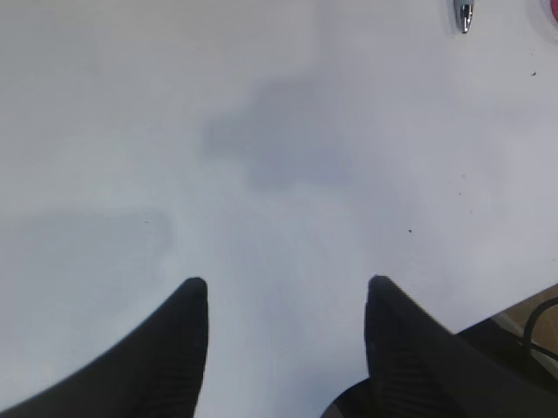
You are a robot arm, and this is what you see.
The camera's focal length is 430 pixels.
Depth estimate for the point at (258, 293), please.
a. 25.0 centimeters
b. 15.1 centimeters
a. 25.0 centimeters
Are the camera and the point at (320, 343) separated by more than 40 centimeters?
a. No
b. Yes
a. No
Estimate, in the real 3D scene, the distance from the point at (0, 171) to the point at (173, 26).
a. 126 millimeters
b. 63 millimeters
a. 126 millimeters
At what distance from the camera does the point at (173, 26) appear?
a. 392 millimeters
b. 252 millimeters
b. 252 millimeters
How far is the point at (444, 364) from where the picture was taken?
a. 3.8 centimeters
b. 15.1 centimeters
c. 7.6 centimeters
c. 7.6 centimeters
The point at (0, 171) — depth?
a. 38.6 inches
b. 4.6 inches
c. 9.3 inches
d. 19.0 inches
c. 9.3 inches
